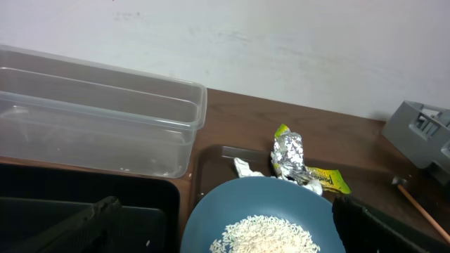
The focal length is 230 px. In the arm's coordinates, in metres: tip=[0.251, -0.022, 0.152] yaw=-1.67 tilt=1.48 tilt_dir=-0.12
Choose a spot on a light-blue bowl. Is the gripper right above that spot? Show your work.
Light-blue bowl: pixel (246, 197)
Where the gripper would land: below the image
Error right in the image ≈ 0.059 m
Error up in the image ≈ 0.135 m
Image right, in the arm's axes = (cos(yaw), sin(yaw)) = (cos(-1.67), sin(-1.67)) = (-0.099, -0.995)
Image up, in the arm's axes = (-sin(yaw), cos(yaw)) = (0.995, -0.099)
Move = error right × image right + error up × image up = 0.059 × (-0.099, -0.995) + 0.135 × (0.995, -0.099) = (0.128, -0.072) m
Target = tip + move = (0.251, -0.022) + (0.128, -0.072) = (0.379, -0.094) m
Distance to move = √(0.128² + (-0.072)²) = 0.147 m
Lined up (within 0.02 m)? 0.147 ≥ 0.02, so no
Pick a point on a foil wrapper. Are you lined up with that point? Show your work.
Foil wrapper: pixel (288, 161)
Where the gripper would land: below the image
Error right in the image ≈ 0.132 m
Error up in the image ≈ 0.217 m
Image right, in the arm's axes = (cos(yaw), sin(yaw)) = (cos(-1.67), sin(-1.67)) = (-0.099, -0.995)
Image up, in the arm's axes = (-sin(yaw), cos(yaw)) = (0.995, -0.099)
Move = error right × image right + error up × image up = 0.132 × (-0.099, -0.995) + 0.217 × (0.995, -0.099) = (0.203, -0.153) m
Target = tip + move = (0.251, -0.022) + (0.203, -0.153) = (0.454, -0.175) m
Distance to move = √(0.203² + (-0.153)²) = 0.254 m
Lined up (within 0.02 m)? 0.254 ≥ 0.02, so no
